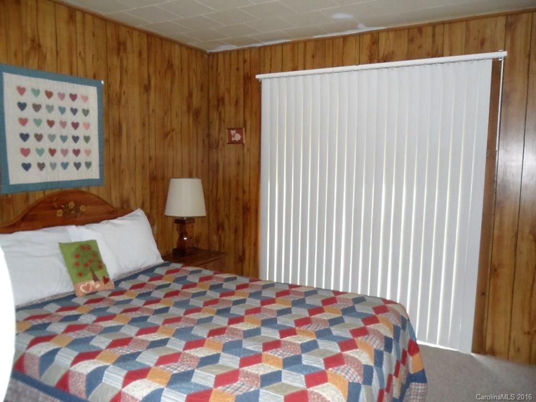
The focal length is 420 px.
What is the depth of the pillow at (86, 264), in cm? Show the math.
Edge pixels: (77, 241), (95, 292)
Actual size: about 34.6 cm
Size in the image = sqrt((95 - 77)^2 + (292 - 241)^2) = 54 px
Depth = focal length * actual size / size in the image = 420 * 34.6 / 54 = 269.1 cm
